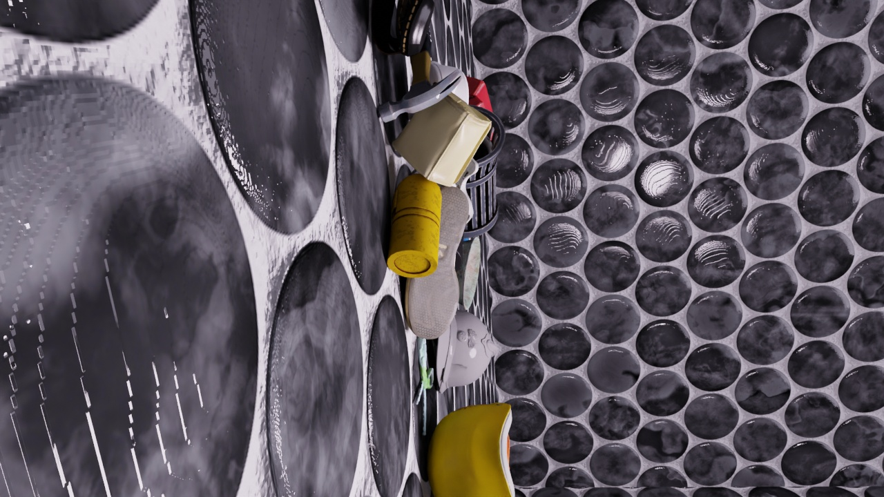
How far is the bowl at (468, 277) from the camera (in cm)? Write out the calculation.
Edges: (476, 236), (464, 309)
Real span across the line of sight ≈ 15.5 cm
Span in the image = √((476 − 464)² + (309 − 236)²) = 74 px
Focal length ≈ 630 px
Depth = focal length × real span / span in the image = 630 × 15.5 / 74 = 132.0 cm
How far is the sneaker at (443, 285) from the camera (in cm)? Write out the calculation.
Edges: (448, 186), (426, 339)
Real span across the line of sight ≈ 24.8 cm
Span in the image = √((448 − 426)² + (339 − 186)²) = 155 px
Depth = focal length × real span / span in the image = 630 × 24.8 / 155 = 100.8 cm
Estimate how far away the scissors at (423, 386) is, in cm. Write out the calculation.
Edges: (426, 339), (422, 435)
Real span across the line of sight ≈ 16.5 cm
Span in the image = √((426 − 422)² + (435 − 339)²) = 96 px
Depth = focal length × real span / span in the image = 630 × 16.5 / 96 = 108.3 cm
